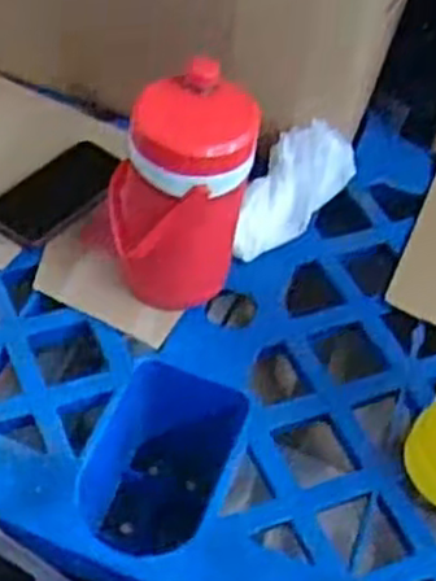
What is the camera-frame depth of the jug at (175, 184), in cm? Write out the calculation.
Edges: (209, 57), (151, 307)
Physical size across the line of sight: about 22.8 cm
Apparent size = sqrt((209 - 151)^2 + (307 - 57)^2) = 257 px
Focal length: about 950 px
Depth = focal length * physical size / apparent size = 950 * 22.8 / 257 = 84.3 cm
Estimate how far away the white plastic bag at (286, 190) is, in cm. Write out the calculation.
Edges: (341, 134), (232, 253)
Physical size across the line of sight: about 16.7 cm
Apparent size = sqrt((341 - 232)^2 + (253 - 134)^2) = 161 px
Depth = focal length * physical size / apparent size = 950 * 16.7 / 161 = 98.5 cm
